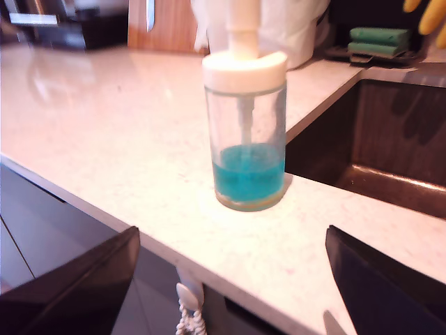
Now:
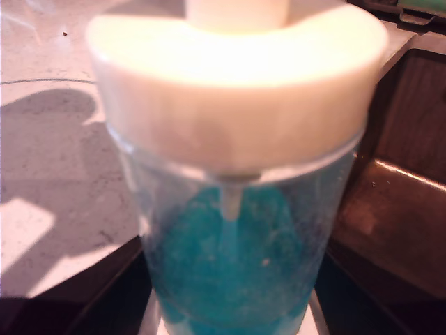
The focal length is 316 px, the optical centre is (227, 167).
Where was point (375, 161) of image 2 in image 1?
[353, 166]
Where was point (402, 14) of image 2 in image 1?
[351, 57]
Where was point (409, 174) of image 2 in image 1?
[380, 173]
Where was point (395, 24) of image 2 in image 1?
[349, 64]
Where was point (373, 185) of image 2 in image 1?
[353, 184]
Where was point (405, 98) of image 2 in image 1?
[364, 114]
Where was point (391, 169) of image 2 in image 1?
[366, 171]
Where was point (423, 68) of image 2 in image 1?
[372, 92]
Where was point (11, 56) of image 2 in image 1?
[88, 105]
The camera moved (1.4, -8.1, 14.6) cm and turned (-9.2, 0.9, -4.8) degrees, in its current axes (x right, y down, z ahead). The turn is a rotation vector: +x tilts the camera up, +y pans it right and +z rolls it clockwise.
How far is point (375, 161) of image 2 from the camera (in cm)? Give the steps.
Match in image 1: (353, 166)
Lens distortion: small
Without the rotation = (353, 166) rotated by (9.2, -0.9, 4.8) degrees = (350, 125)
Shift in y = 125 − 161 = -36 px
Pixels from centre = 125 − 167 = -42 px
Depth = (focal length × move down − pixels from centre × move ahead) ÷ shift = (316 × (-8.1) − (-42) × 14.6) ÷ (-36) = (-2559.6 − (-613.2)) ÷ (-36) = -1946.4 ÷ (-36) = 54.1 cm
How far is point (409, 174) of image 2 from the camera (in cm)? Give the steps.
Match in image 1: (380, 173)
Lens distortion: small
Without the rotation = (380, 173) rotated by (9.2, -0.9, 4.8) degrees = (376, 135)
Shift in y = 135 − 174 = -39 px
Pixels from centre = 135 − 167 = -32 px
Depth = (focal length × move down − pixels from centre × move ahead) ÷ shift = (316 × (-8.1) − (-32) × 14.6) ÷ (-39) = (-2559.6 − (-467.2)) ÷ (-39) = -2092.4 ÷ (-39) = 53.7 cm
